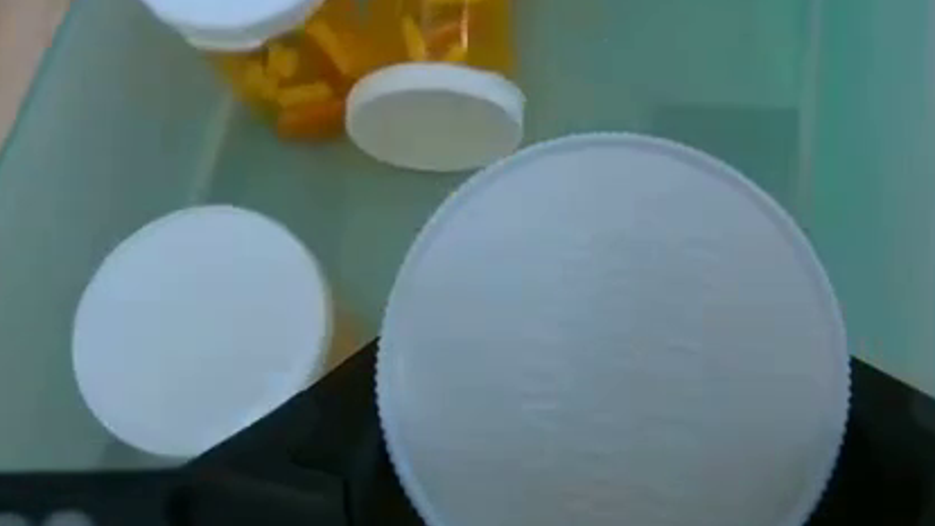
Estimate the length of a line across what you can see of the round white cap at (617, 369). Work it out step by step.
True span ≈ 4.4 cm
Edges: (378, 369), (848, 369)
Span in pixels = 848 − 378 = 470 px
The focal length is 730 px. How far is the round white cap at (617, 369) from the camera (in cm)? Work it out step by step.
Depth = focal length × true span / span in pixels = 730 × 4.4 / 470 = 6.8 cm
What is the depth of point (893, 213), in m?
0.21
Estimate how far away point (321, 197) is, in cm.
21.1
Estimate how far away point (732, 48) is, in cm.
23.1
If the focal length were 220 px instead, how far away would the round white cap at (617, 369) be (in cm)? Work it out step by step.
Depth = focal length × true span / span in pixels = 220 × 4.4 / 470 = 2.1 cm
